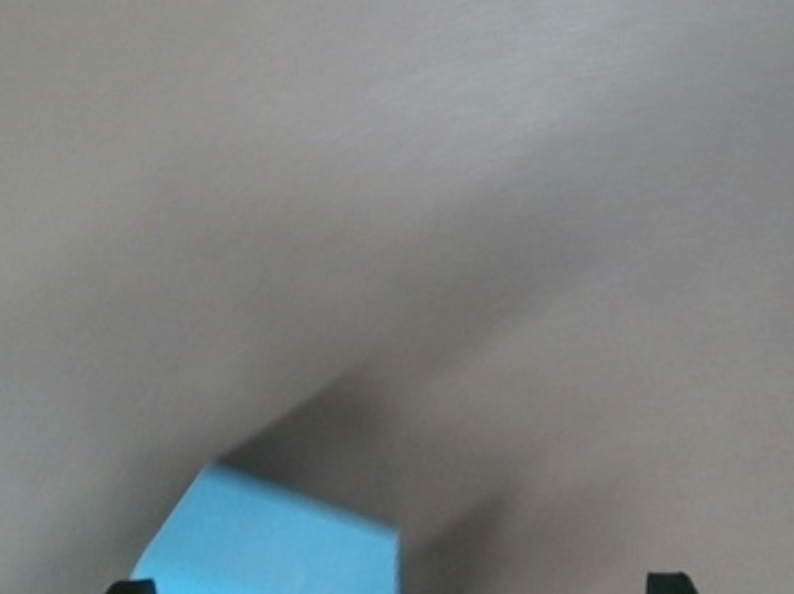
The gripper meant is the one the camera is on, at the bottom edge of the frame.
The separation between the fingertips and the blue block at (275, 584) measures 1.7in.
